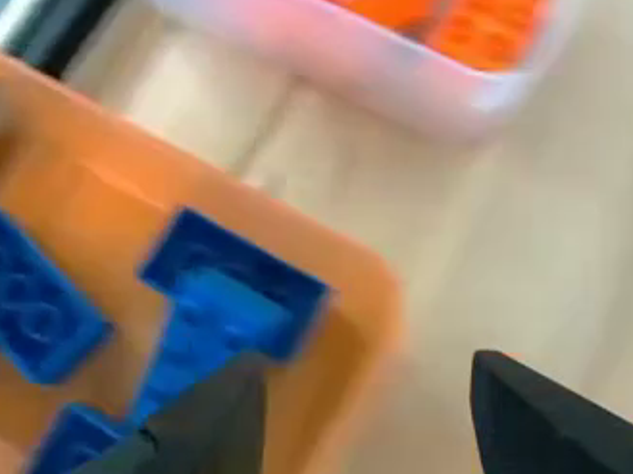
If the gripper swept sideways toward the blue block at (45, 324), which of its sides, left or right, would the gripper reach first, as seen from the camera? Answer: right
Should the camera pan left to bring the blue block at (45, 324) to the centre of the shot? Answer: yes
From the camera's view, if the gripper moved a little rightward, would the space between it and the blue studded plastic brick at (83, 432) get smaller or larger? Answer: larger
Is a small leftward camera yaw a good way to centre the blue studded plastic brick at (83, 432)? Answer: yes
